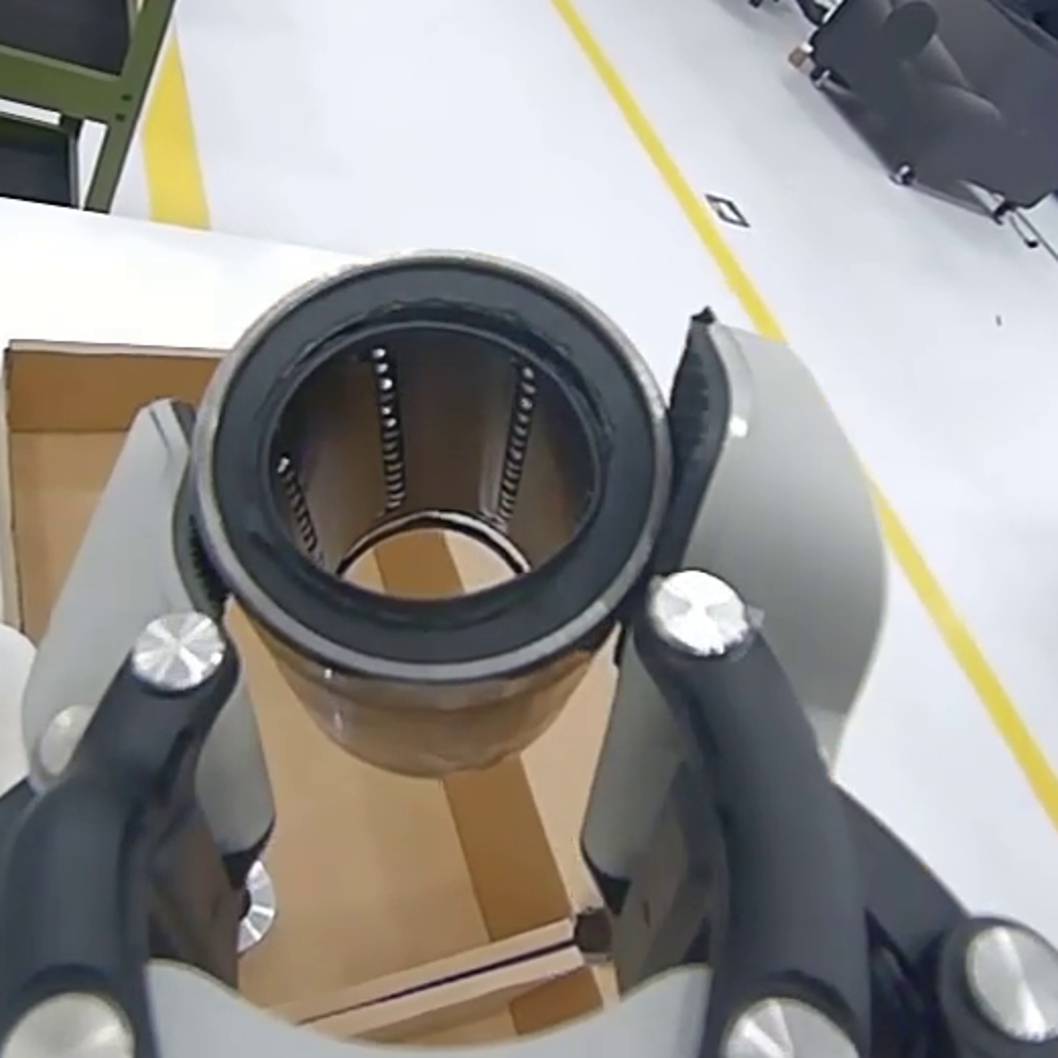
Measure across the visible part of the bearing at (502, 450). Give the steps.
Real size ≈ 5.1 cm
Opposite edges: (258, 630), (634, 353)
Size in pixels = √((634 - 258)² + (630 - 353)²) = 467 px
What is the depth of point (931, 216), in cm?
319.3
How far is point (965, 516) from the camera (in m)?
2.068
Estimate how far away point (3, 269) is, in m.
0.582
